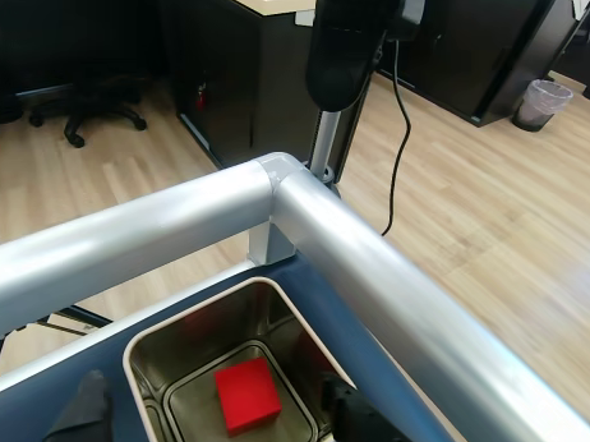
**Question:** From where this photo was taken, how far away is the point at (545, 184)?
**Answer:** The camera is 152.6 centimetres from the point at (545, 184).

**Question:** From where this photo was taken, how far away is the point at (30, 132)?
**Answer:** The camera is 135.3 centimetres from the point at (30, 132).

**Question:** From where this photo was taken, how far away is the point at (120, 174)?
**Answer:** The camera is 125.1 centimetres from the point at (120, 174).

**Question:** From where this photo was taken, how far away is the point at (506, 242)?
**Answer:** The camera is 126.8 centimetres from the point at (506, 242).

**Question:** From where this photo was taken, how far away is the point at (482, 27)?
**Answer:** The camera is 172.1 centimetres from the point at (482, 27).

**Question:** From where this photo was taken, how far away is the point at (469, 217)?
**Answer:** The camera is 132.9 centimetres from the point at (469, 217).

